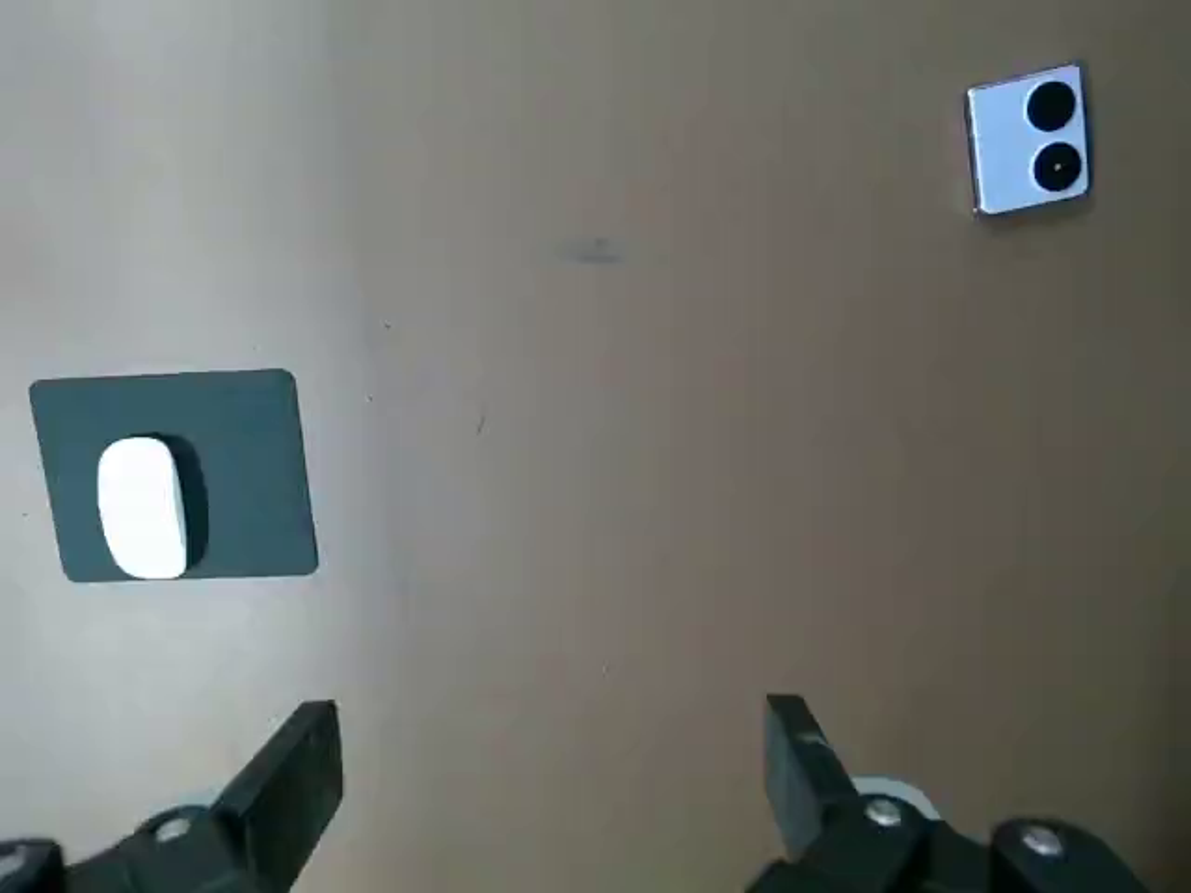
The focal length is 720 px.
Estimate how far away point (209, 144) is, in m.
0.512
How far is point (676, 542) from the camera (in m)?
0.559
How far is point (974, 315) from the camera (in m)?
0.524
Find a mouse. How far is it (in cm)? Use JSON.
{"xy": [142, 512], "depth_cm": 54.8}
